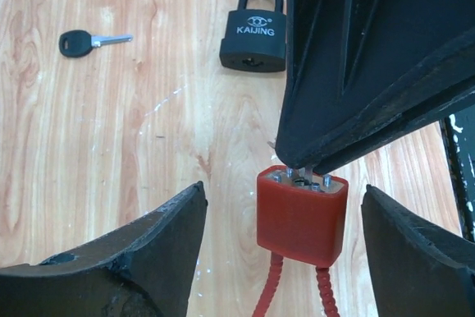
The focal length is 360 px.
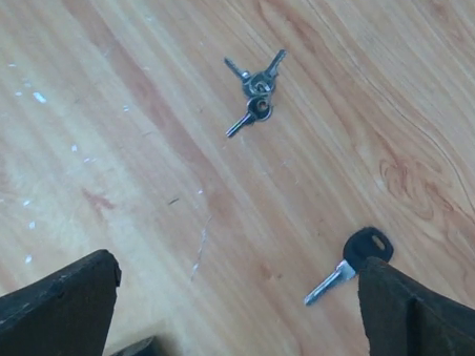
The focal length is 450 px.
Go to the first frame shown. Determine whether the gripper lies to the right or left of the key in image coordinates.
right
